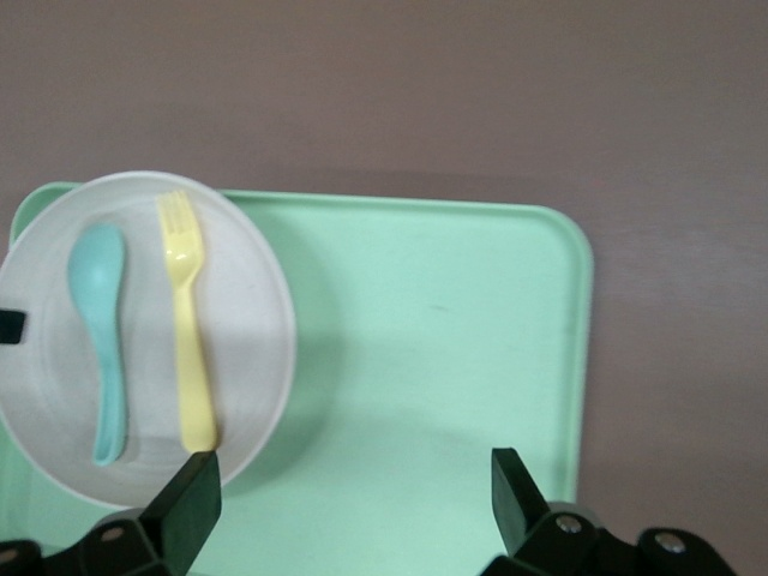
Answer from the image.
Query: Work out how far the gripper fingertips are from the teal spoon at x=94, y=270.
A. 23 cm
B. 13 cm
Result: A
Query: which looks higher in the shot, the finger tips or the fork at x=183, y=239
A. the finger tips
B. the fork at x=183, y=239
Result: B
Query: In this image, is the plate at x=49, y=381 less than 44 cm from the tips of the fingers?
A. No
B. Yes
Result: B
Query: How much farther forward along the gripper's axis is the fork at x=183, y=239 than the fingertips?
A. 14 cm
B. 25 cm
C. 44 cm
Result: A
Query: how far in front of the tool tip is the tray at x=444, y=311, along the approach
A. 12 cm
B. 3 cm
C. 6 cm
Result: A
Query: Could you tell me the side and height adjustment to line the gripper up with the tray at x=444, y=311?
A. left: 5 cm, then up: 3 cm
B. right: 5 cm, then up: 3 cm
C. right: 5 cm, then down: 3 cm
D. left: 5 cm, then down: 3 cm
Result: B
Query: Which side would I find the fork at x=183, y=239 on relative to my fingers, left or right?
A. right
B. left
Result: B
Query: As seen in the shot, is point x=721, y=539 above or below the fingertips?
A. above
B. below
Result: B
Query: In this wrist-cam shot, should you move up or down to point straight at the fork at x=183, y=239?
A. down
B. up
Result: B
